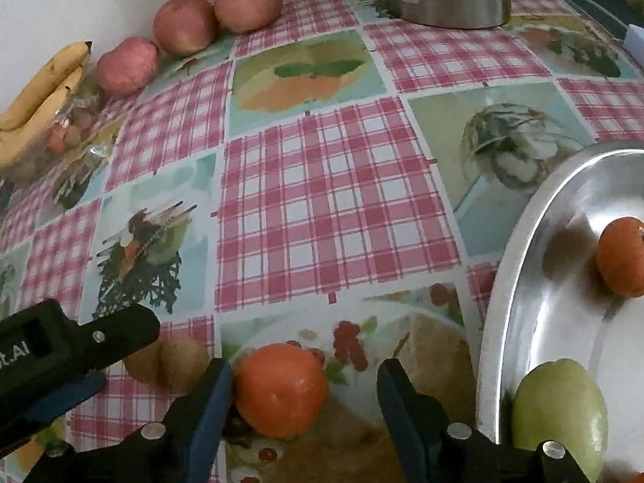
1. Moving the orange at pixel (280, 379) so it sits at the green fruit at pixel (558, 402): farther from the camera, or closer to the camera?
closer
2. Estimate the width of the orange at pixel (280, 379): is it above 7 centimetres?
no
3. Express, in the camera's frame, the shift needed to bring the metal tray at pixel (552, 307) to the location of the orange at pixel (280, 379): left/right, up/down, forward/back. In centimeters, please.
left 11.4, down 2.3 and forward 0.2
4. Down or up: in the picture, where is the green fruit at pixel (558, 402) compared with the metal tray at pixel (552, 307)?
down
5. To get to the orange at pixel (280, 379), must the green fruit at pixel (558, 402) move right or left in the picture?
left
